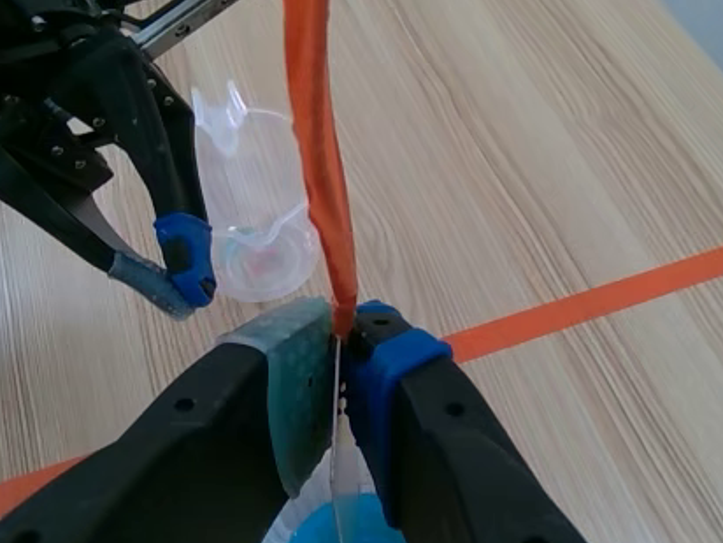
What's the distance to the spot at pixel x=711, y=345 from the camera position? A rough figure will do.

About 41 cm.

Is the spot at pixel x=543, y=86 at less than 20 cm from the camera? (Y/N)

N.

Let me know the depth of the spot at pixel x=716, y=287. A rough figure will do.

About 43 cm.

